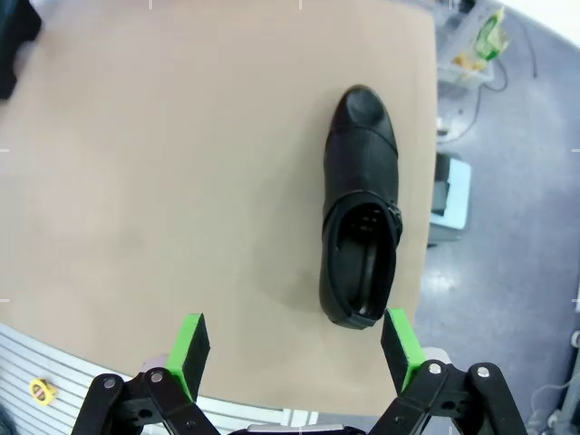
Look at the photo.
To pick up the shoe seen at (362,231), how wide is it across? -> 7.4 centimeters.
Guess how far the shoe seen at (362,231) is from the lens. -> 32.1 centimeters.
